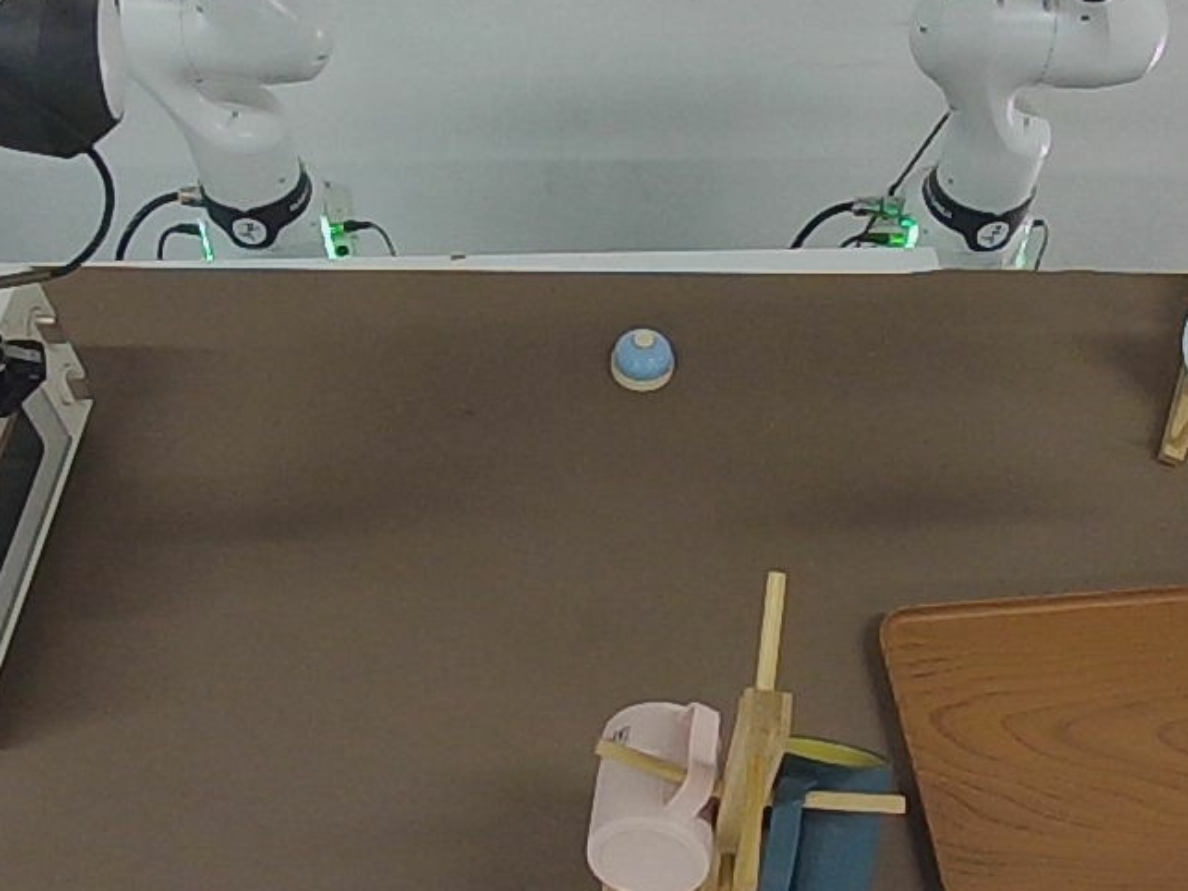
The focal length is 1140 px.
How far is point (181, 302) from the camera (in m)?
1.209
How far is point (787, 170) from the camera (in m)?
1.927
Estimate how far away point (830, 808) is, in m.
0.682
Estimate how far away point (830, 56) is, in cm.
174.8
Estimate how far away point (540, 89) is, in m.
1.770
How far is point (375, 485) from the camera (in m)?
1.074
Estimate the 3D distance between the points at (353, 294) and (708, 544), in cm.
48.4
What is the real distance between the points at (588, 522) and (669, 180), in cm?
104.8
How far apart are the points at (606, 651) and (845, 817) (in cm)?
33.0
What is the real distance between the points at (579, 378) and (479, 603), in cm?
27.8
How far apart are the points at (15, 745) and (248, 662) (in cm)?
19.0
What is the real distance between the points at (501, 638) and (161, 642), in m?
0.290
